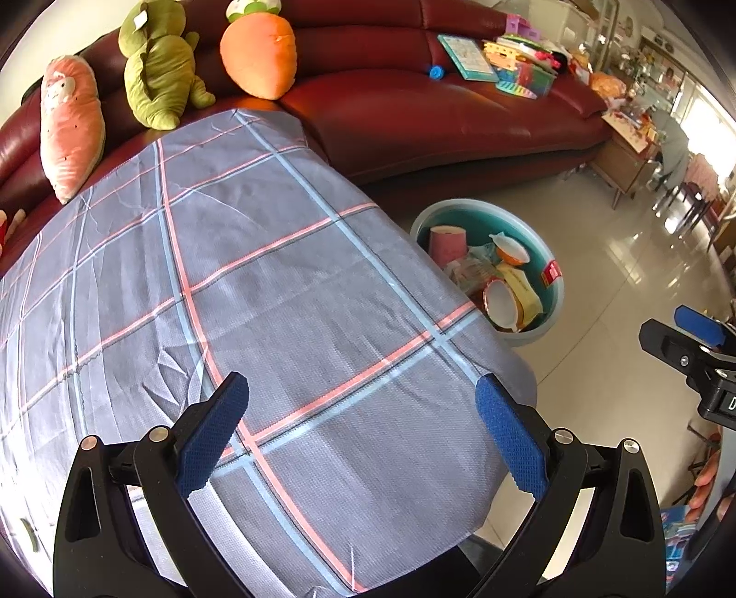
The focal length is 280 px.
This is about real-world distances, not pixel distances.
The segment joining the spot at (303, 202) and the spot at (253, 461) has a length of 249 mm.
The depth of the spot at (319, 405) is 186 mm.
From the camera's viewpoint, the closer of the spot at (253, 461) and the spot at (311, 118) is the spot at (253, 461).
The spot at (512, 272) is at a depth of 342 mm.
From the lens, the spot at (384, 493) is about 157 mm away.
